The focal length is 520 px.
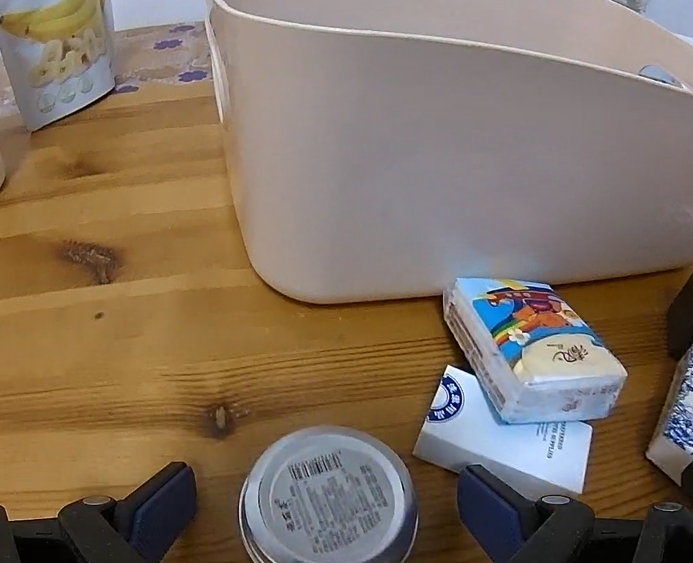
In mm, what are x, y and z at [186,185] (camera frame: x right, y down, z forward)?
(-86, -54, 268)

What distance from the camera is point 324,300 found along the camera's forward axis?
0.20m

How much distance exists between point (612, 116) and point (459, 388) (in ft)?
0.35

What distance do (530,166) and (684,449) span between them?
118 mm

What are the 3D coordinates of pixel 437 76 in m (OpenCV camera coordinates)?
(0.025, -0.056, 0.131)

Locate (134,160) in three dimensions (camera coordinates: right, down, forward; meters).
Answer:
(-0.125, -0.075, 0.284)

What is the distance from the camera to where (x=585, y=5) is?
12.36 inches

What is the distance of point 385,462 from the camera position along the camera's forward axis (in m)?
0.14

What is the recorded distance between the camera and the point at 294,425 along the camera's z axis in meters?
0.17

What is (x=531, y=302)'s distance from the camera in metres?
0.19

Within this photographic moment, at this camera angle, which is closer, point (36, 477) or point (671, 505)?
point (671, 505)

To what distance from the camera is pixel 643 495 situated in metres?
0.16

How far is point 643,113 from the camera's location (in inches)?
5.90

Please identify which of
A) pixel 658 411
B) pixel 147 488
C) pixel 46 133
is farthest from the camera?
pixel 46 133

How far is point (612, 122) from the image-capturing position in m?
0.15

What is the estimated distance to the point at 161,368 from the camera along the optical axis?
0.18 meters

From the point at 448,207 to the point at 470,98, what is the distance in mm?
43

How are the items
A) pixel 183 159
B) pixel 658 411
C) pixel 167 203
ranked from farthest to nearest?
pixel 183 159
pixel 167 203
pixel 658 411

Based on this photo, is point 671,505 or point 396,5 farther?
point 396,5

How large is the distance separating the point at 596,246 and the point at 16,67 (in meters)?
0.36

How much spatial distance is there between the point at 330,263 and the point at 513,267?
0.256 feet

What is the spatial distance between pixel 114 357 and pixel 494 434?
0.468 ft

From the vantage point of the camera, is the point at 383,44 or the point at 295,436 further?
the point at 295,436
